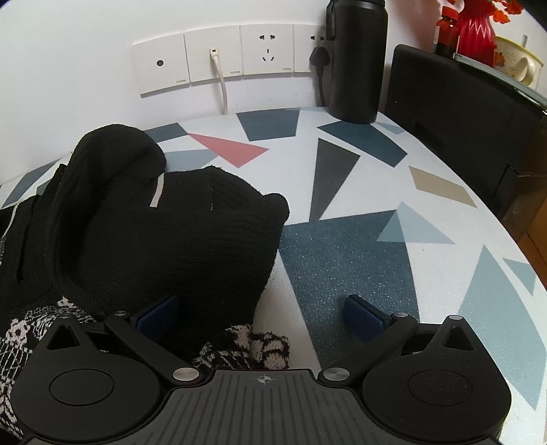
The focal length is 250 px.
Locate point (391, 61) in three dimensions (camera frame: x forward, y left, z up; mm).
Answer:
(349, -247, 333)

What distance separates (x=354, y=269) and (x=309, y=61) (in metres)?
0.369

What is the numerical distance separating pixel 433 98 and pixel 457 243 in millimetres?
252

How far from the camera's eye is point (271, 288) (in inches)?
6.58

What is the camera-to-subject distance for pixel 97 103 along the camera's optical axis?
12.78 inches

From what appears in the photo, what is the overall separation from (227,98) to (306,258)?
0.331m

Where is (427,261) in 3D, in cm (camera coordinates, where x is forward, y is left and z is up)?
(17.4, -13.4, -1.9)

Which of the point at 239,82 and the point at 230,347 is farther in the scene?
the point at 239,82

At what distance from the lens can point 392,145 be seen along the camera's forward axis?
30.6cm

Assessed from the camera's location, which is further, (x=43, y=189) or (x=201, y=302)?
(x=43, y=189)

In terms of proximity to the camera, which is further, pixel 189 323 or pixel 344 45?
pixel 344 45

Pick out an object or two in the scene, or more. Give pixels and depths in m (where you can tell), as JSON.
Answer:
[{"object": "black box", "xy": [454, 113], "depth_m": 0.249}, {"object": "tall black bottle", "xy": [357, 58], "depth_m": 0.282}, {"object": "wall sockets", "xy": [218, 56], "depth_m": 0.325}, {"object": "black knit sweater", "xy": [164, 225]}, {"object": "table", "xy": [359, 191], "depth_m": 0.234}, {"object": "red vase", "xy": [477, 30]}]

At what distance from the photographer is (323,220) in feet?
0.685

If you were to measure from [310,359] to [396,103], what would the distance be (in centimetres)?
44.1

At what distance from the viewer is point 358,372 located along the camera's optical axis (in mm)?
57

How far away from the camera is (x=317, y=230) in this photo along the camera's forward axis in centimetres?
20.1

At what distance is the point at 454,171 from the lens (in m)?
0.280

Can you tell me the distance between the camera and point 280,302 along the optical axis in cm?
16.0
